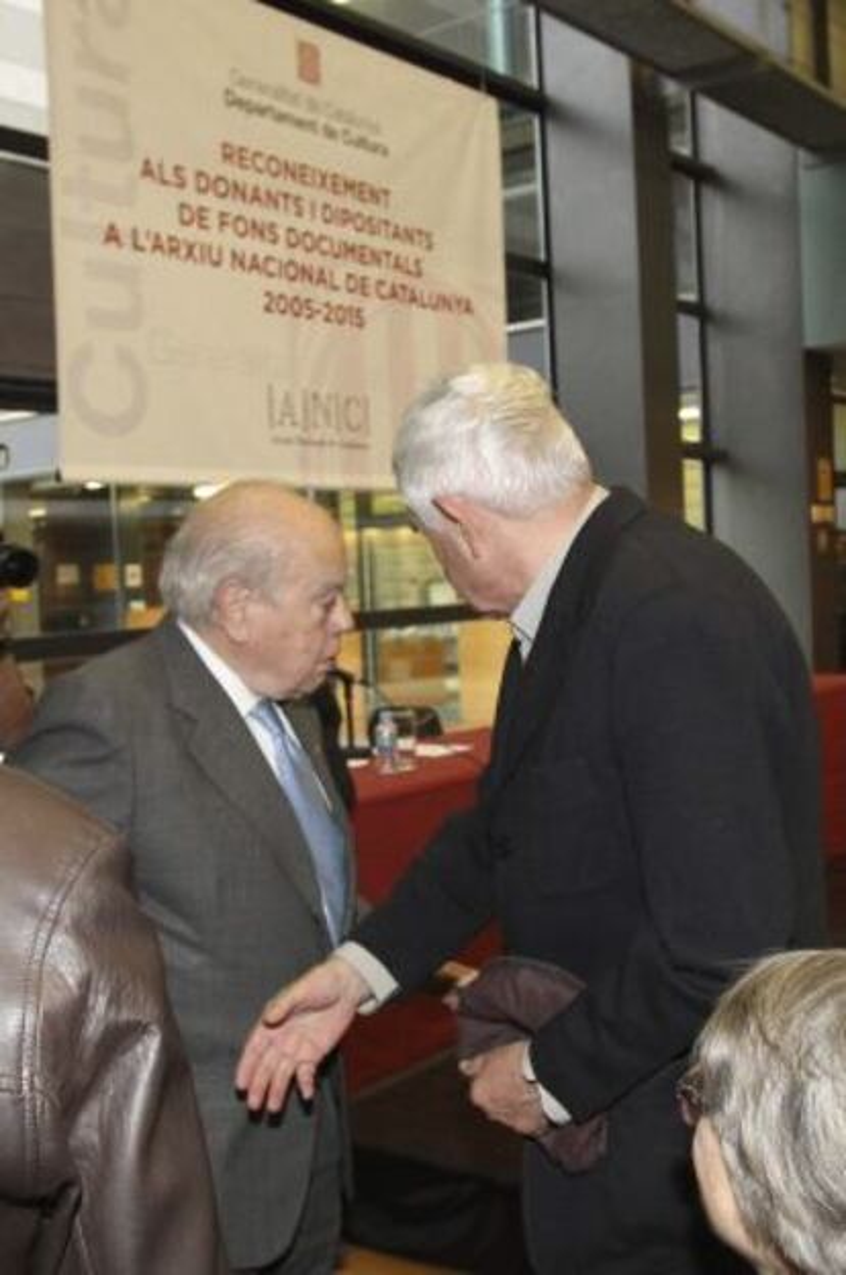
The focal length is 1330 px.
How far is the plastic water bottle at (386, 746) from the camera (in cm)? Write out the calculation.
Endpoints: (383, 711), (387, 773)
Actual size ≈ 20.0 cm
Size in the image = √((387 - 383)² + (773 - 711)²) = 62 px
Depth = focal length × actual size / size in the image = 1330 × 20.0 / 62 = 429.0 cm
